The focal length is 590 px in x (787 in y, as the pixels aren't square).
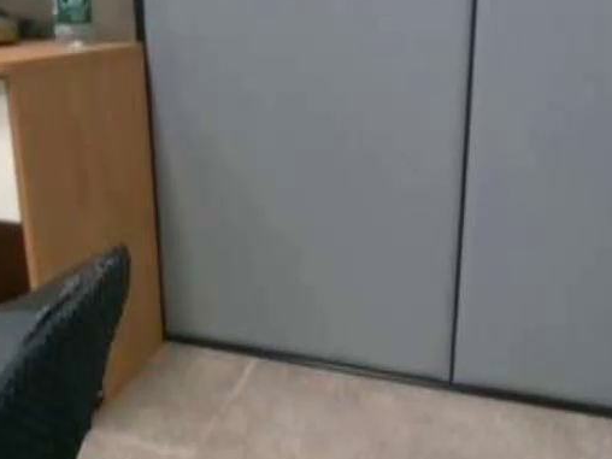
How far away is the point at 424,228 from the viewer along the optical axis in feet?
3.168

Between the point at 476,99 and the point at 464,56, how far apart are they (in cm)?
5.2

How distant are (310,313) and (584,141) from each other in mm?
513

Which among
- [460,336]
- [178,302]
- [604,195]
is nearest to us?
[604,195]

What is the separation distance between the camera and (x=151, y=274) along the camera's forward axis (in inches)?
43.90

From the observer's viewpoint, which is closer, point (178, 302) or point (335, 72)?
point (335, 72)

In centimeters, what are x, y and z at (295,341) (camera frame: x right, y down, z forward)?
(-1.7, 16.0, 110.6)

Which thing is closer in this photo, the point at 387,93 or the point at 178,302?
the point at 387,93

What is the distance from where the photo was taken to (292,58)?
38.19 inches

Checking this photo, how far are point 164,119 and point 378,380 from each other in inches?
20.63

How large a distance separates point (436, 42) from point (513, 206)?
225 mm

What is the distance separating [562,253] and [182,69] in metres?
0.675

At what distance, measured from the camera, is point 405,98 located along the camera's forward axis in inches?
36.34

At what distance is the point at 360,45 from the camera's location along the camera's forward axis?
927 millimetres

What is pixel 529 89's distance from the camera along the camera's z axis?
0.853m

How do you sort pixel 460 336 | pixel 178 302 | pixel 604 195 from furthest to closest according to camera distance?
pixel 178 302 → pixel 460 336 → pixel 604 195

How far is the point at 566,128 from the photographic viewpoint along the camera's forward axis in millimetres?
847

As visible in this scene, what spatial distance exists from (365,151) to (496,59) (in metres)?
0.232

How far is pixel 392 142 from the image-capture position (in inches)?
37.34

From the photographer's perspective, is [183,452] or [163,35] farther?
[163,35]

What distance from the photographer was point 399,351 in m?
1.038

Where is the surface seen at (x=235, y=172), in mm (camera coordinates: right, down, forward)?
(-124, -74, 1058)

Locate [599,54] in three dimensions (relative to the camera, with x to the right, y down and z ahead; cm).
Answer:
(41.3, -18.4, 80.8)
